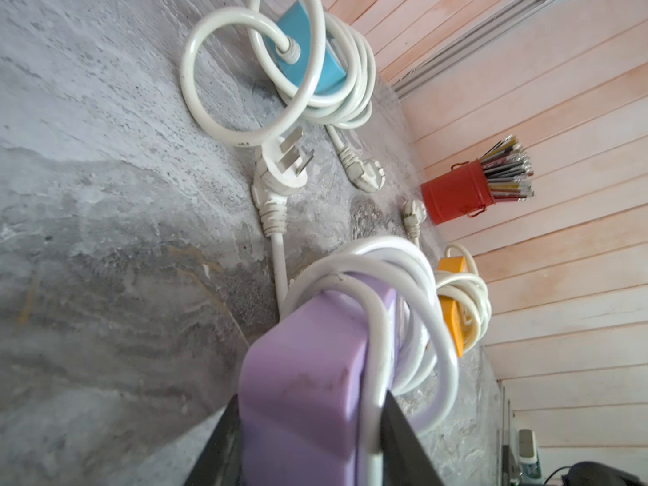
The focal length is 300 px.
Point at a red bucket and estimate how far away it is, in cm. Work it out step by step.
Pixel: (458, 194)
Endpoints: (449, 172), (463, 214)
Size in the image = sqrt((463 - 449)^2 + (214 - 172)^2) = 44 px
Real size ≈ 8.3 cm
Depth = focal length * real size / size in the image = 300 * 8.3 / 44 = 56.6 cm
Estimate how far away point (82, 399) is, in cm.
9.0
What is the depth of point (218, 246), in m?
0.15
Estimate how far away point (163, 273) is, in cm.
12.2
